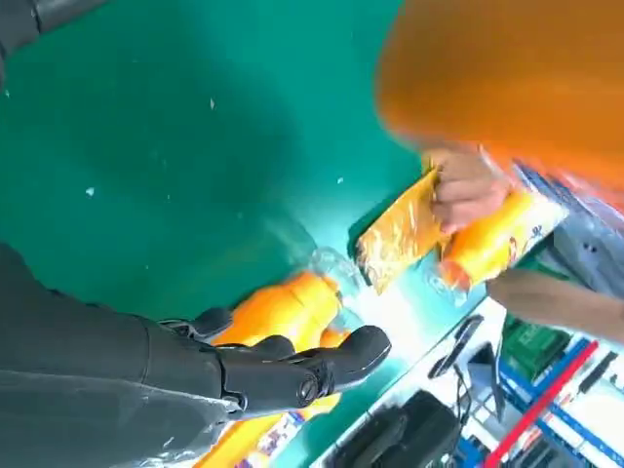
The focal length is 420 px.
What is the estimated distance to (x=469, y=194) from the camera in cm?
46.5

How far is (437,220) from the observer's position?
1.682ft

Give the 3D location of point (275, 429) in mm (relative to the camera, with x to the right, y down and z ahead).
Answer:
(-37, 198, 423)

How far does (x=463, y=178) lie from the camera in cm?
46.8

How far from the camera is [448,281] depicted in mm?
567

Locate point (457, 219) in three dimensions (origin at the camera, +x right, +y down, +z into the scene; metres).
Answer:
(0.157, -0.015, 0.470)

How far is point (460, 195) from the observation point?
18.38 inches

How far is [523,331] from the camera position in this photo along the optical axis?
8.447ft

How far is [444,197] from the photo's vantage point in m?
0.475

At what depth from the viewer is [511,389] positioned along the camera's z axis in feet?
8.928

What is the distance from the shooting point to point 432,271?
62.2cm
